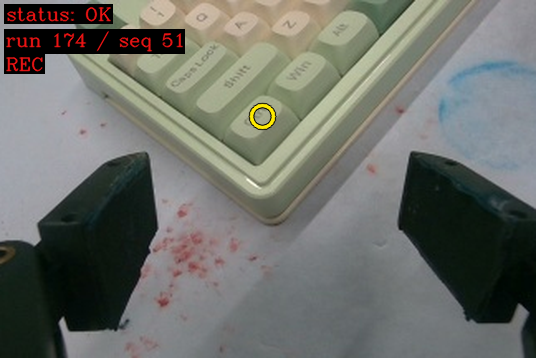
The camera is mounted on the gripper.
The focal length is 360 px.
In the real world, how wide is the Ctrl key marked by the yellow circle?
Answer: 2.1 cm
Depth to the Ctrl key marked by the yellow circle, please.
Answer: 12.2 cm
